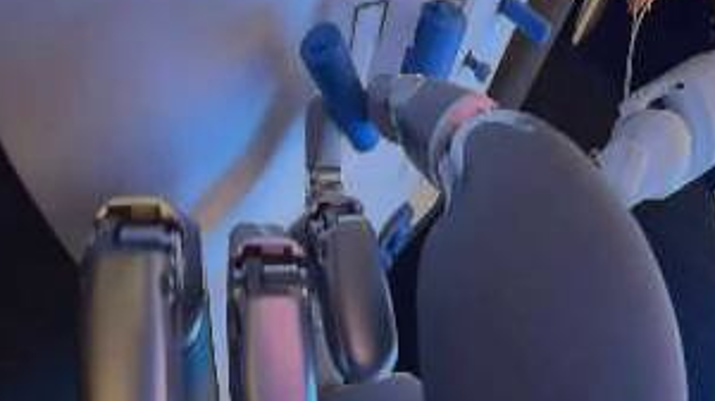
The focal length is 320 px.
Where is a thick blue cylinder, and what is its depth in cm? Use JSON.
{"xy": [439, 32], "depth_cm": 13.2}
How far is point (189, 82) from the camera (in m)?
0.087
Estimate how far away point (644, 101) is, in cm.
33.0
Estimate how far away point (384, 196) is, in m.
0.286
